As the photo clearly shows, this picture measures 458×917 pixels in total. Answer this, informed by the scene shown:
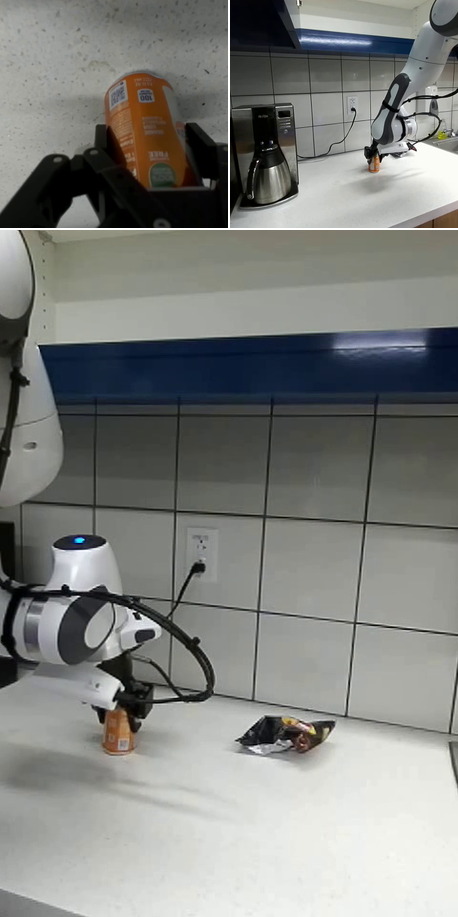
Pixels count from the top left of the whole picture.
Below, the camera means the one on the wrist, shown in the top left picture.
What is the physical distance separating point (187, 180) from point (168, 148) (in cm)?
1.9

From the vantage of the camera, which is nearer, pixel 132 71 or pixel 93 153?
pixel 93 153

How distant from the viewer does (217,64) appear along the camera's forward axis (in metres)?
0.176

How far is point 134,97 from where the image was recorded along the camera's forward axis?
0.154 meters

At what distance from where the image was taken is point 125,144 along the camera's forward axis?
139 mm

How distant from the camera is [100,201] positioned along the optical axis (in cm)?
10.7

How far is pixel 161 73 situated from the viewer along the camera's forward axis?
0.579 ft

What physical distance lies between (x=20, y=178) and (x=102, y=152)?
179 millimetres

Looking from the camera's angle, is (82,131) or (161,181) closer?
(161,181)

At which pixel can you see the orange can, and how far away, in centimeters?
(147, 110), 14.6 centimeters

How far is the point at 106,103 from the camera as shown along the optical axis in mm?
174

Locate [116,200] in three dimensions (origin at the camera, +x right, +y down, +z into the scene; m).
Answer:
(0.001, 0.033, 0.087)

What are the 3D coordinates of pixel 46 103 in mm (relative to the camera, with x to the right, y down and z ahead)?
(-56, -8, 187)

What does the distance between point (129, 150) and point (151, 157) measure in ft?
0.046

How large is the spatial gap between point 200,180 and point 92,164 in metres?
0.062

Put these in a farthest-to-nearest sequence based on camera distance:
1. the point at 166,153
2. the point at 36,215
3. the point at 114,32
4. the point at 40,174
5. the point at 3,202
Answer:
the point at 3,202 → the point at 114,32 → the point at 166,153 → the point at 40,174 → the point at 36,215

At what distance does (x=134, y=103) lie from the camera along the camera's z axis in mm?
151

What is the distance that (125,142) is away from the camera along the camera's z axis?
13.9 cm
